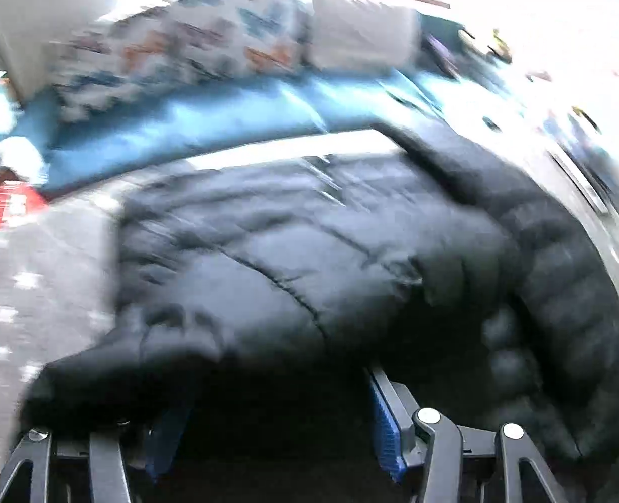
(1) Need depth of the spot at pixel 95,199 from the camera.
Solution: Estimated at 0.329 m.
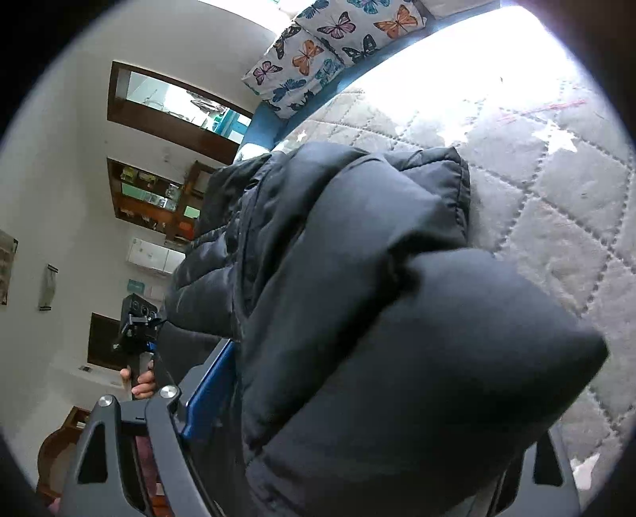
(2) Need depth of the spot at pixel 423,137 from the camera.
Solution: Estimated at 0.153 m.
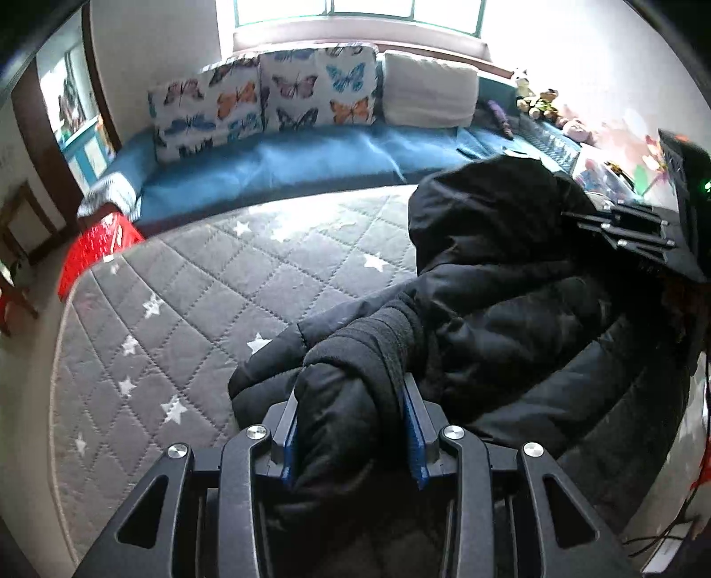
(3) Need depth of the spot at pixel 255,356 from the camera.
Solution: Estimated at 0.199 m.
